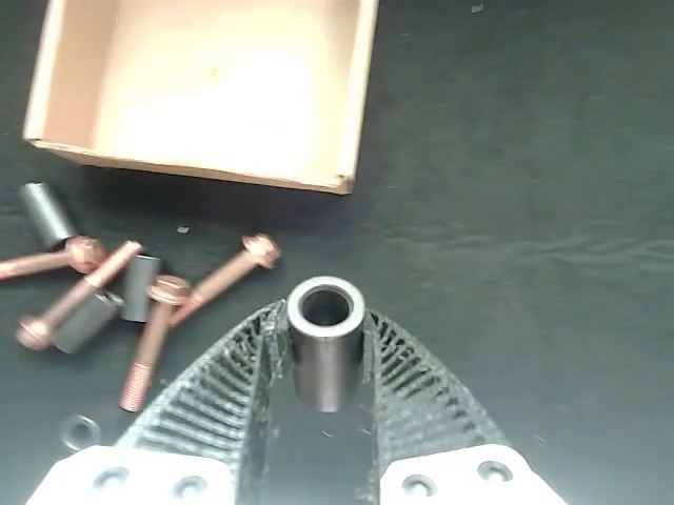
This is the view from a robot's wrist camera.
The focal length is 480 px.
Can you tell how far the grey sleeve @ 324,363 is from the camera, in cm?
12.1 cm.
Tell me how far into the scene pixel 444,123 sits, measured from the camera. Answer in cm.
27.7 cm.
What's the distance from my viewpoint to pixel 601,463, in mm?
254 mm.
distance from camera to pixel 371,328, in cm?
11.8 cm.
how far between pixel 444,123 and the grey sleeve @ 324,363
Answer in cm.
19.8 cm.
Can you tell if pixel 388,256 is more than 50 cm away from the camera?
No.
